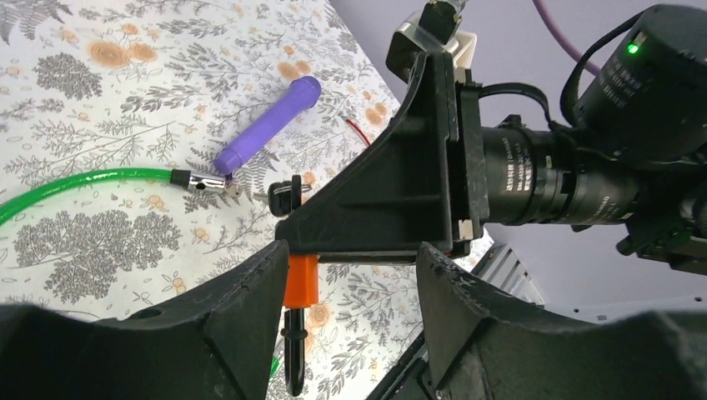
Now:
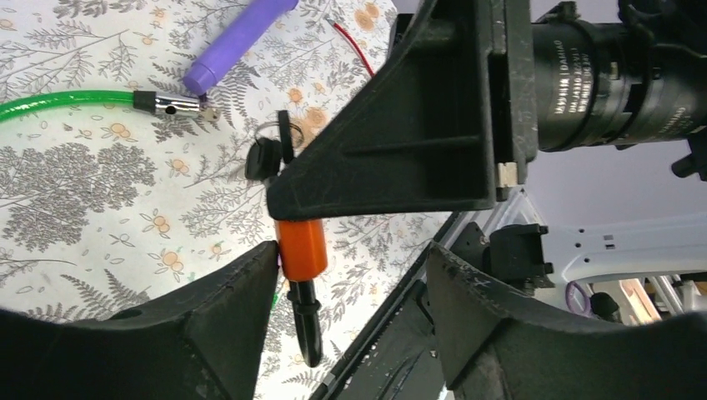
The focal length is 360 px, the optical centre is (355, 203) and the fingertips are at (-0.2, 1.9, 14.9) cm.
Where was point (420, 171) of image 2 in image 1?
[399, 222]
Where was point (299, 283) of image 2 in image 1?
[292, 310]
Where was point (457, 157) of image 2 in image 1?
[428, 213]
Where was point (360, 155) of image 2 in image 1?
[353, 207]
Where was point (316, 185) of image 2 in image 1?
[315, 227]
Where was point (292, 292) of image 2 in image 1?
[286, 318]
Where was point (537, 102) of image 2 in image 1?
[487, 178]
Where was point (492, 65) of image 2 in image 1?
[449, 147]
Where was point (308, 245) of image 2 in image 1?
[303, 278]
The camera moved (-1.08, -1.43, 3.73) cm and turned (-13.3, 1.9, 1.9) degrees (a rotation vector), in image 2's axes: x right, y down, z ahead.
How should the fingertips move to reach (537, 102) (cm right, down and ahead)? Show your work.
Same point in image 1: (487, 178)
Lens distortion: small
Without the rotation = (487, 178) rotated by (13.3, -1.9, -1.9) degrees = (477, 87)
Parallax in x = 477 - 537 = -60 px
Pixels from centre = 477 - 355 = 122 px
Depth = (focal length · move right - pixels from centre · move ahead) / parallax = (360 · (-1.08) - 122 · 3.73) / (-60) = (-388.8 - 455.06) / (-60) = -843.86 / (-60) = 14.1 cm
Right of the camera = (x - centre x) · depth / focal length = (537 - 355) · 14.1 / 360 = 7.1 cm
Down from the camera = (y - centre y) · depth / focal length = (102 - 203) · 14.1 / 360 = -4.0 cm
Offset = (right, down, depth) - fingertips = (7.1, -4.0, 14.1) - (-0.2, 1.9, 14.9) = (7.3, -5.9, -0.8) cm
Between the fingers? no
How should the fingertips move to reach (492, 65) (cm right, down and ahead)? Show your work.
Same point in image 1: (449, 147)
Lens distortion: small
Without the rotation = (449, 147) rotated by (13.3, -1.9, -1.9) degrees = (439, 54)
Parallax in x = 439 - 492 = -53 px
Pixels from centre = 439 - 355 = 84 px
Depth = (focal length · move right - pixels from centre · move ahead) / parallax = (360 · (-1.08) - 84 · 3.73) / (-53) = (-388.8 - 313.32) / (-53) = -702.12 / (-53) = 13.2 cm
Right of the camera = (x - centre x) · depth / focal length = (492 - 355) · 13.2 / 360 = 5.0 cm
Down from the camera = (y - centre y) · depth / focal length = (65 - 203) · 13.2 / 360 = -5.1 cm
Offset = (right, down, depth) - fingertips = (5.0, -5.1, 13.2) - (-0.2, 1.9, 14.9) = (5.2, -7.0, -1.7) cm
Between the fingers? no
